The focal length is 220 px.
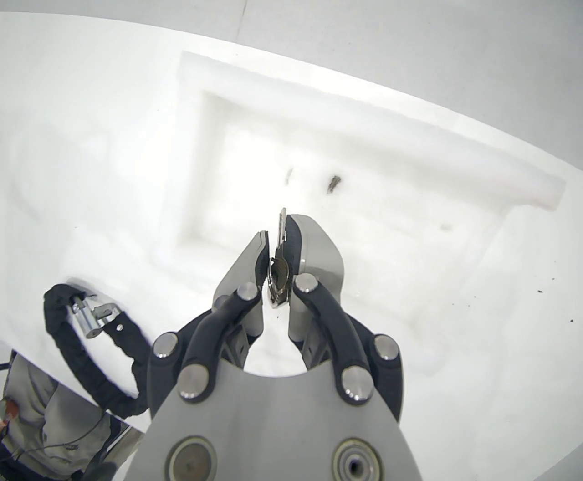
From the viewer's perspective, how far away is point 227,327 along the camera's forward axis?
0.244ft

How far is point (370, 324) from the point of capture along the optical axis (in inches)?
7.88

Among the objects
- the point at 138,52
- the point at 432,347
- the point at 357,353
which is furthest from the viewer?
the point at 432,347

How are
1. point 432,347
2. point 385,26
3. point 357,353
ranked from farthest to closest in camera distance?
1. point 385,26
2. point 432,347
3. point 357,353

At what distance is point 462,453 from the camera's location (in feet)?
0.796

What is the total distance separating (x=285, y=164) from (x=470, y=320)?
22.1 cm

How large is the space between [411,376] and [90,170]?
41.6 centimetres

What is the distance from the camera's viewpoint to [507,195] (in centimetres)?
12.9

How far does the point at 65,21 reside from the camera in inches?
7.37

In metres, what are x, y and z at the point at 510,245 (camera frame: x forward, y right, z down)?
(0.162, 0.187, 0.010)

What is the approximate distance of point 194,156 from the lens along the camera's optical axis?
157 mm

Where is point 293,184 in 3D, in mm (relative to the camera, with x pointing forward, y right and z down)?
(176, 9, -39)

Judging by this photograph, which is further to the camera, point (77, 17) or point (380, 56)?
point (380, 56)

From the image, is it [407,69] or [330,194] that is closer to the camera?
[330,194]

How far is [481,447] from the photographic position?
0.234 meters

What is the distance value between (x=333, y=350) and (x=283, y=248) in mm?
62

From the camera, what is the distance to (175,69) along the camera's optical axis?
182mm

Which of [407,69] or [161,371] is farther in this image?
[407,69]

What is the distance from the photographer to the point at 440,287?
17.7cm

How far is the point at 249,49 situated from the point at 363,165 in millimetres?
128

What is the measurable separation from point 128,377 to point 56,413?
1.969 ft

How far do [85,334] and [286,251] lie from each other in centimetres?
28.5

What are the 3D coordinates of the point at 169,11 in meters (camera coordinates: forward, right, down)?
(0.693, -0.388, -0.771)
